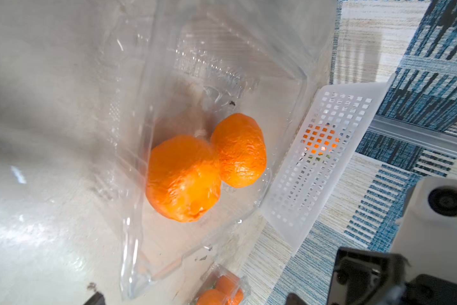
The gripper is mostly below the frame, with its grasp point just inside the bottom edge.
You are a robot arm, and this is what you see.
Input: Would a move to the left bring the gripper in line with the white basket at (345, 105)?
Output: No.
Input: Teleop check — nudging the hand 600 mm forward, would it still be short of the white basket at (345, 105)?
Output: No.
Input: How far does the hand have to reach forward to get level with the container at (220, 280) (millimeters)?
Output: 240 mm forward.
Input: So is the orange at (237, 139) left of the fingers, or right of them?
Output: For the orange at (237, 139), it's right.
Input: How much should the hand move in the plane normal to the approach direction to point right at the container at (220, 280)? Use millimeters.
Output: It's 48 mm right and 276 mm down in the gripper's frame.
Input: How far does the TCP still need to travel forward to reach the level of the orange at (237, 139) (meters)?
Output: 0.093 m in the pointing direction.
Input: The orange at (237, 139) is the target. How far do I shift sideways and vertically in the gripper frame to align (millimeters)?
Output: In the gripper frame, pointing the fingers straight at the orange at (237, 139) calls for a shift of 30 mm right and 42 mm up.
